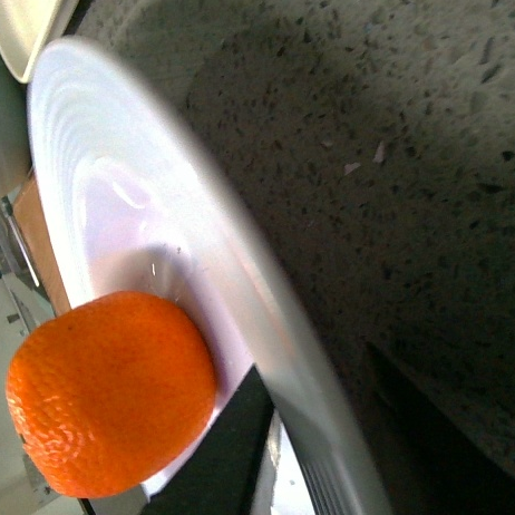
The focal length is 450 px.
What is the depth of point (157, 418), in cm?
14.1
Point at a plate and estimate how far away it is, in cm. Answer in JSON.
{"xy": [145, 214], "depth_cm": 15.8}
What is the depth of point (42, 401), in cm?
13.2
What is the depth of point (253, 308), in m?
0.079
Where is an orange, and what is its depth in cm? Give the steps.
Pixel: (110, 384)
Edge pixels: (74, 310), (152, 474)
Size in the image = sqrt((152 - 74)^2 + (474 - 310)^2) = 182 px
Physical size ≈ 6.0 cm
Distance from the camera = focal length * physical size / size in the image = 450 * 6.0 / 182 = 14.8 cm
